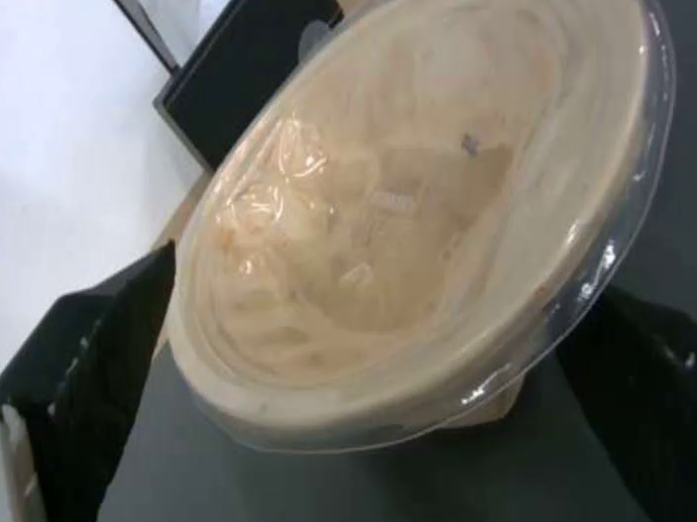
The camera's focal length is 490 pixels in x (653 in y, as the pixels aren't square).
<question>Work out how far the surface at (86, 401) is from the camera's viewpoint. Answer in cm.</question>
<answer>8.0 cm</answer>
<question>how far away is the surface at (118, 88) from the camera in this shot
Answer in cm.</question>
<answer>58.4 cm</answer>
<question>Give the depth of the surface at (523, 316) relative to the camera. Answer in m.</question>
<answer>0.084 m</answer>
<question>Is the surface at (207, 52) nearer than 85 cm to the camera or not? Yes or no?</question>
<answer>yes</answer>
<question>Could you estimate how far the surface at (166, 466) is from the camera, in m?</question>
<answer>0.283 m</answer>
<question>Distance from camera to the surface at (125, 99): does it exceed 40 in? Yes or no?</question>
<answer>no</answer>
